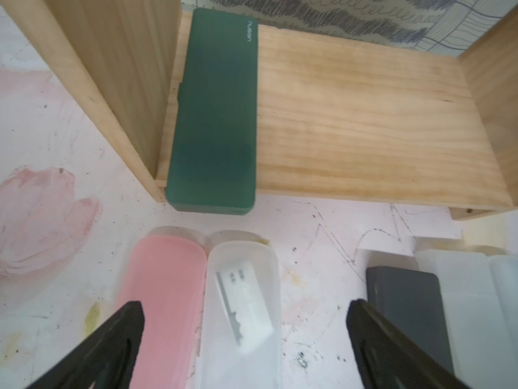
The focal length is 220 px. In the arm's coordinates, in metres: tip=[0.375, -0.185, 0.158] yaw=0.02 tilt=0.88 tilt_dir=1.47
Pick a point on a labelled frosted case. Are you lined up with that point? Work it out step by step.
Labelled frosted case: at (240, 357)
Where the gripper would land if it went straight down: (227, 300)
Error right in the image ≈ 0.014 m
Error up in the image ≈ -0.047 m
Image right, in the arm's axes = (cos(yaw), sin(yaw)) = (cos(0.02), sin(0.02)) = (1.000, 0.020)
Image up, in the arm's axes = (-sin(yaw), cos(yaw)) = (-0.020, 1.000)
Move = error right × image right + error up × image up = 0.014 × (1.000, 0.020) + (-0.047) × (-0.020, 1.000) = (0.015, -0.047) m
New position = tip + move = (0.375, -0.185) + (0.015, -0.047) = (0.390, -0.232) m
Length of the move = √(0.015² + (-0.047)²) = 0.049 m
Lined up (within 0.02 m)? 0.049 ≥ 0.02, so no
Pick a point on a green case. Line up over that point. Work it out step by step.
Green case: at (211, 176)
Where the gripper would land if it went straight down: (227, 300)
Error right in the image ≈ -0.019 m
Error up in the image ≈ 0.084 m
Image right, in the arm's axes = (cos(yaw), sin(yaw)) = (cos(0.02), sin(0.02)) = (1.000, 0.020)
Image up, in the arm's axes = (-sin(yaw), cos(yaw)) = (-0.020, 1.000)
Move = error right × image right + error up × image up = -0.019 × (1.000, 0.020) + 0.084 × (-0.020, 1.000) = (-0.021, 0.084) m
New position = tip + move = (0.375, -0.185) + (-0.021, 0.084) = (0.354, -0.101) m
Length of the move = √((-0.021)² + 0.084²) = 0.087 m
Lined up before the move (within 0.02 m)? 0.087 ≥ 0.02, so no
